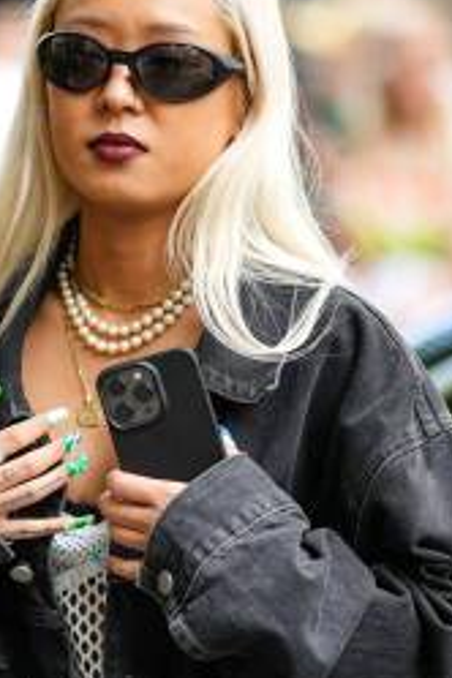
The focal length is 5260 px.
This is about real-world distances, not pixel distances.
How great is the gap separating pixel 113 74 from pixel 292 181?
0.20 meters

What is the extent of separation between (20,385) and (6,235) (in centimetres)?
21

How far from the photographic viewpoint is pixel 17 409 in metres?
4.64

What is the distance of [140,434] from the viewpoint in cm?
443

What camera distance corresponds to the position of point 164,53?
456 cm

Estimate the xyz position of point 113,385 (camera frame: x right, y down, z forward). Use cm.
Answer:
(-9, 4, 441)

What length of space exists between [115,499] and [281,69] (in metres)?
0.47

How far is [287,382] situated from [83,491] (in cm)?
22

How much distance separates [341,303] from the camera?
4.57 m

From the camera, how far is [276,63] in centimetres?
465

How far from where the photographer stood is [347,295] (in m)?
4.59

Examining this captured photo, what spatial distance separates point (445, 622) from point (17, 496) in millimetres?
380

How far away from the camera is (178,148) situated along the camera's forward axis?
4612 mm

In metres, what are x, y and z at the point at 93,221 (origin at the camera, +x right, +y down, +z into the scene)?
(-0.12, -0.11, 4.75)

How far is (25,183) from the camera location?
4.84m

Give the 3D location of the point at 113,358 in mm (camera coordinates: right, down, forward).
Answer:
(-101, 17, 4699)

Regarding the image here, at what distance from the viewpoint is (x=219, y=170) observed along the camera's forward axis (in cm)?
460

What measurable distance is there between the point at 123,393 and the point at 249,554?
216mm
